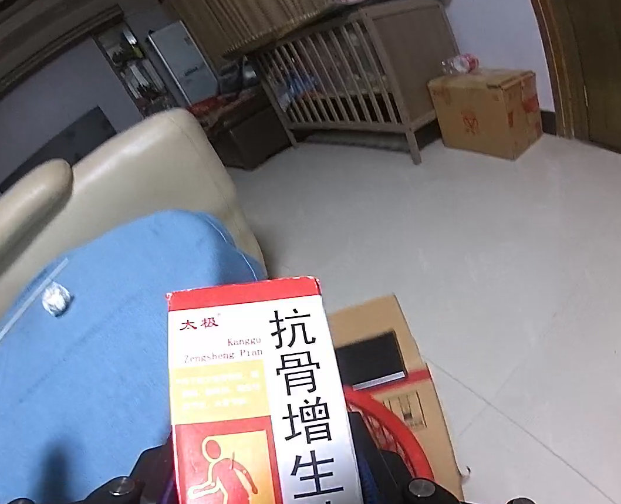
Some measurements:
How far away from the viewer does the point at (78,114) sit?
380.0 cm.
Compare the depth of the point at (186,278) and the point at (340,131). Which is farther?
The point at (340,131).
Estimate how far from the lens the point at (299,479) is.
7.5 cm.
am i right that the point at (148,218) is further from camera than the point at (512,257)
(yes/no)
No.
